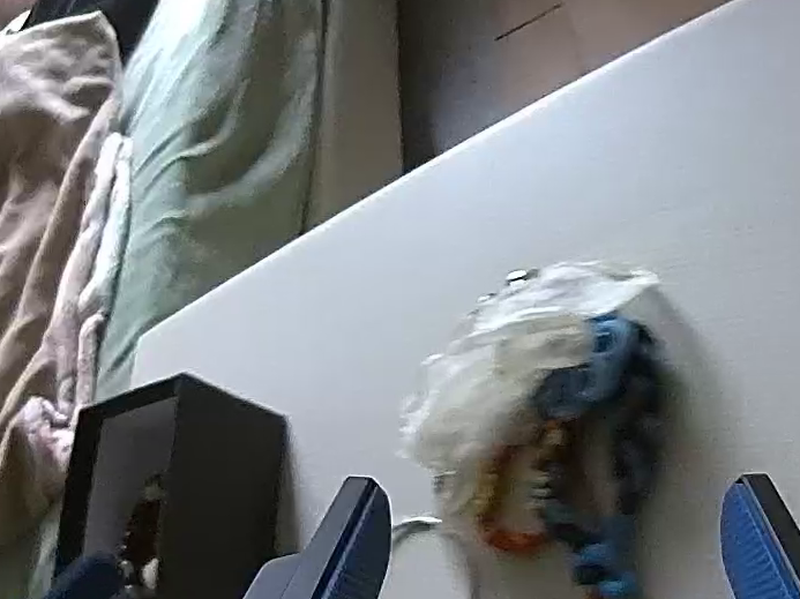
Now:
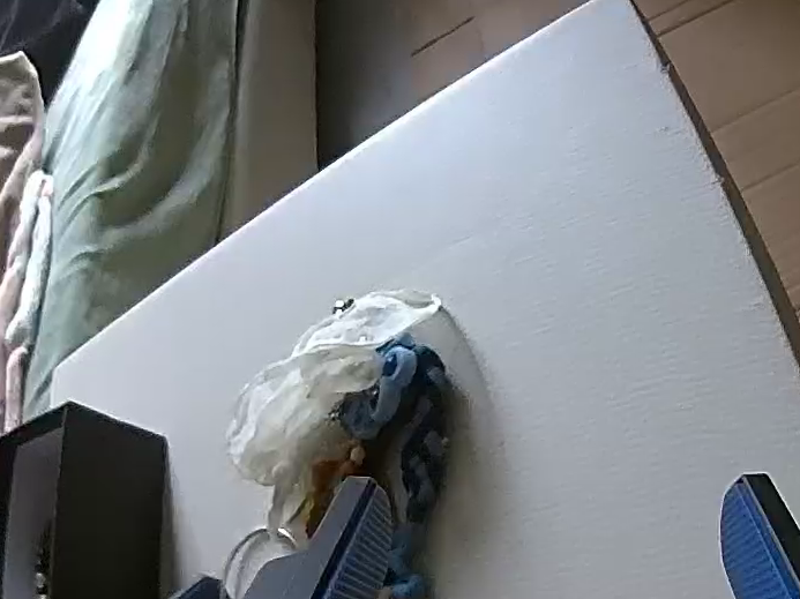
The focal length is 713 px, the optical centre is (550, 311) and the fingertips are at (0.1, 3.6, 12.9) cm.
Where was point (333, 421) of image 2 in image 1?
[528, 400]
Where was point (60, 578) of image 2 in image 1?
[167, 560]
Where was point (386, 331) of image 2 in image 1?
[590, 303]
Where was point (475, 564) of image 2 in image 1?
[694, 561]
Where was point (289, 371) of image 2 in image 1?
[482, 343]
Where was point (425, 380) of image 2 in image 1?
[640, 358]
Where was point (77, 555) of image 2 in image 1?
[186, 537]
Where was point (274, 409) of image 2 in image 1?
[457, 385]
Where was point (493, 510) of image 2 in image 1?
[719, 501]
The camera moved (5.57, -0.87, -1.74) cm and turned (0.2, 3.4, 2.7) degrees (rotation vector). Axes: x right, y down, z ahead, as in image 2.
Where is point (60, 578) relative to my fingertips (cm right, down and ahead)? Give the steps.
Match in image 1: (167, 560)
Lens distortion: too large to triangulate
Depth by eye ≈ 23.3 cm
Right of the camera ≈ -20.7 cm
Down from the camera ≈ 11.3 cm
From the fingertips = (right, down, depth) − fingertips = (-20.7, 11.3, 23.3) − (0.1, 3.6, 12.9) = (-20.8, 7.7, 10.4) cm
Between the fingers? no
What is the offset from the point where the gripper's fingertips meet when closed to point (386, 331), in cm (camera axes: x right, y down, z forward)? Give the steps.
Match in image 1: (590, 303)
Lens distortion: small
Corrected for the turn = (590, 303) rotated by (-0.2, -3.4, -2.7) degrees = (547, 305)
Shift in x = 547 − 386 = 161 px
Pixels from centre = 547 − 550 = -3 px
Depth = (focal length × move right − pixels from centre × move ahead) ÷ shift = (713 × 5.57 − (-3) × (-1.74)) ÷ 161 = (3971.41 − 5.22) ÷ 161 = 3966.19 ÷ 161 = 24.6 cm
Right of the camera = (x − centre x) × depth ÷ focal length = (386 − 550) × 24.6 ÷ 713 = -5.7 cm
Down from the camera = (y − centre y) × depth ÷ focal length = (331 − 311) × 24.6 ÷ 713 = 0.7 cm
From the fingertips = (right, down, depth) − fingertips = (-5.7, 0.7, 24.6) − (0.1, 3.6, 12.9) = (-5.8, -2.9, 11.7) cm
Between the fingers? no
